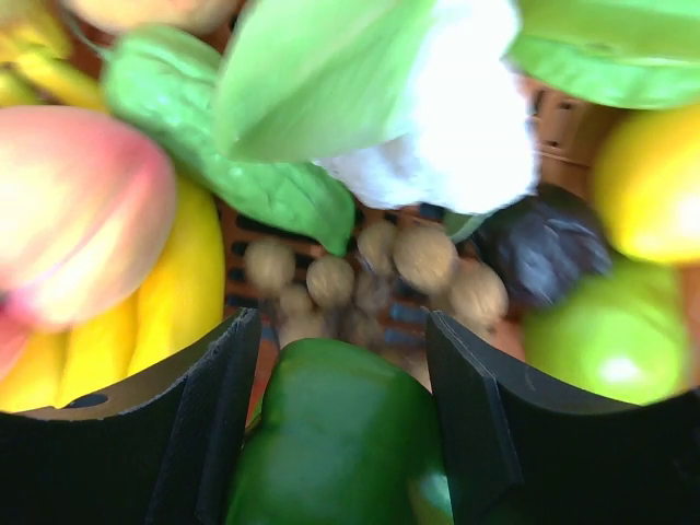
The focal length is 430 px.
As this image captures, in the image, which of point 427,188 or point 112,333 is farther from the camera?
point 112,333

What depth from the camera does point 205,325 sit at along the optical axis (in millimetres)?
182

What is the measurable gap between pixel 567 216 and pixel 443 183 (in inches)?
3.39

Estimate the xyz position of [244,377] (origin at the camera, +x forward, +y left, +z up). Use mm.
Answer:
(119, 30, -31)

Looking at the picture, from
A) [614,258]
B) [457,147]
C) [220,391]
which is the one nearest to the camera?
[220,391]

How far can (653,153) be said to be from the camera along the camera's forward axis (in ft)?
0.572

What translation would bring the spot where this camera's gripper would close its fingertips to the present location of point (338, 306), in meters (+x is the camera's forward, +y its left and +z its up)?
(0.071, 0.003, -0.003)

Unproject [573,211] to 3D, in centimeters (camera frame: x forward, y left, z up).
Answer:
(19.1, -10.0, 2.4)

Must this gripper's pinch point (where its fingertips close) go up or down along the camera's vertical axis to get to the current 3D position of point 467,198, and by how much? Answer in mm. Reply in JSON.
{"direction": "up", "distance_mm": 40}

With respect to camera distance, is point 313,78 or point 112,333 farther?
point 112,333

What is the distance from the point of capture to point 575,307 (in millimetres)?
195

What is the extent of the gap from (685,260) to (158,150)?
0.223m

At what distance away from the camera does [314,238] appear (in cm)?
20.6

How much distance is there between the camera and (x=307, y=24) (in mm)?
105

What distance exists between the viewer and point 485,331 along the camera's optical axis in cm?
20.3

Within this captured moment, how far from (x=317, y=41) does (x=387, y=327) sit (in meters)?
0.147

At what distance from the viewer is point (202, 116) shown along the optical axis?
159 mm

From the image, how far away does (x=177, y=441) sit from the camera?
7.3 cm

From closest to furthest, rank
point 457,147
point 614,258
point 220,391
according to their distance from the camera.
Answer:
point 220,391 < point 457,147 < point 614,258

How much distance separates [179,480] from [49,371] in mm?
131

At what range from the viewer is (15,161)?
128 mm

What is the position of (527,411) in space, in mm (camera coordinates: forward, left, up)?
(61, -25, -21)

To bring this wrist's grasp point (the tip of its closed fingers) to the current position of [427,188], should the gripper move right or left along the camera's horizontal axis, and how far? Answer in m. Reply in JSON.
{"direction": "right", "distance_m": 0.028}

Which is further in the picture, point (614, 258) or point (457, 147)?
point (614, 258)

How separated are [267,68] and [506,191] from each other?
8.7 cm

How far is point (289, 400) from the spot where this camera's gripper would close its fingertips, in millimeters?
46
